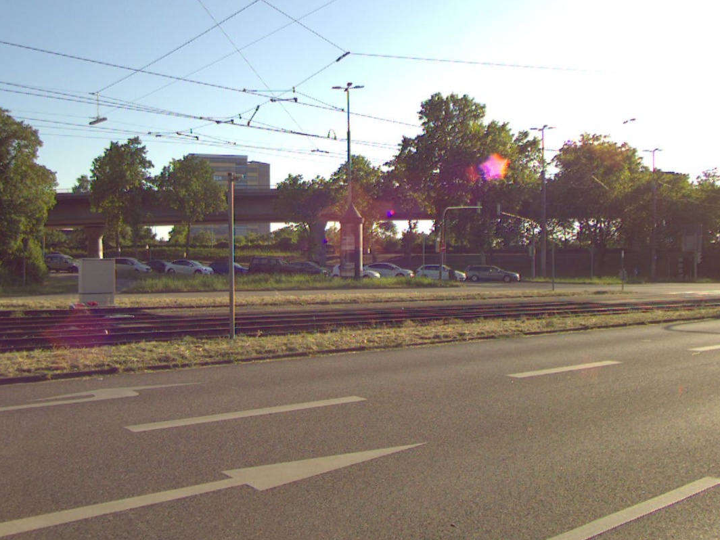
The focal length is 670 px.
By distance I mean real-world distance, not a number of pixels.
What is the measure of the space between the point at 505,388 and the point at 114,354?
547cm

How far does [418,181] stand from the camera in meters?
67.3

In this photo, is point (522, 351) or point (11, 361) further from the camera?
point (522, 351)

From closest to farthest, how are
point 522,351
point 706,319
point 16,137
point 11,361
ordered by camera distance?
point 11,361 → point 522,351 → point 706,319 → point 16,137

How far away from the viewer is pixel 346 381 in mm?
8305

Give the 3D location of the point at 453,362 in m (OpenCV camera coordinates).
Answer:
(1.39, 1.36, 10.56)

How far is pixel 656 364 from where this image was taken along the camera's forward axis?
10955 millimetres

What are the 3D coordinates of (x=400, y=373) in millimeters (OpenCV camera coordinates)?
(520, 1350, 9202)

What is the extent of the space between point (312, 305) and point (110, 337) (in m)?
12.2

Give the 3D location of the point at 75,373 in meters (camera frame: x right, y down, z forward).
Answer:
(-3.85, 1.35, 8.56)

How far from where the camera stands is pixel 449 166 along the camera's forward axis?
6458 centimetres

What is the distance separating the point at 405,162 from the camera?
67682 millimetres

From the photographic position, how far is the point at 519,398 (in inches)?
307

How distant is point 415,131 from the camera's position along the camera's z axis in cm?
6844

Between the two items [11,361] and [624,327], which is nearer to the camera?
[11,361]

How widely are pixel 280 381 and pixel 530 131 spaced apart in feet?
227

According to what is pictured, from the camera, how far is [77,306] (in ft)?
65.7

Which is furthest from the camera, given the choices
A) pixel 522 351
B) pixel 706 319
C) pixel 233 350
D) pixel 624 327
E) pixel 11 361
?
pixel 706 319

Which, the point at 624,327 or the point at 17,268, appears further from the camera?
the point at 17,268

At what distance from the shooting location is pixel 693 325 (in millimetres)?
18068

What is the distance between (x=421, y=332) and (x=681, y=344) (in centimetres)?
479

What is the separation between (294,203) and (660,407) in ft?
218

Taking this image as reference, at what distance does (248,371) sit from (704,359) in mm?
7354
